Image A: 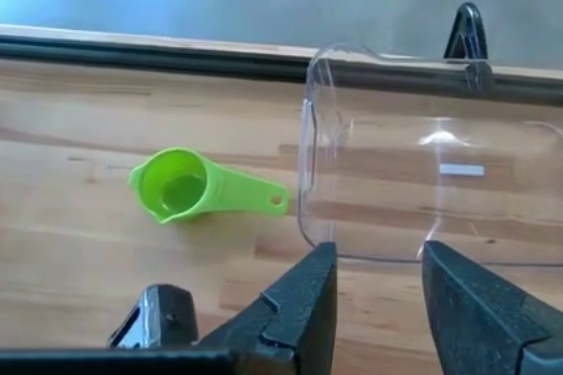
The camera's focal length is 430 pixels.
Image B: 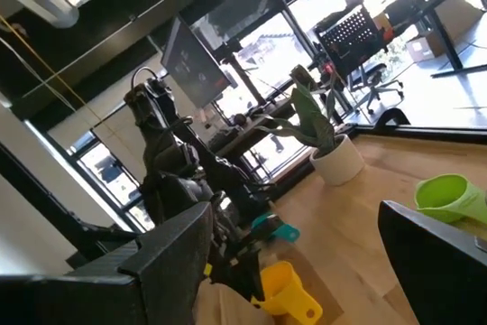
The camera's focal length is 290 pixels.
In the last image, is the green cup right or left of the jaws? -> right
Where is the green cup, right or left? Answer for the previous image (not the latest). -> left
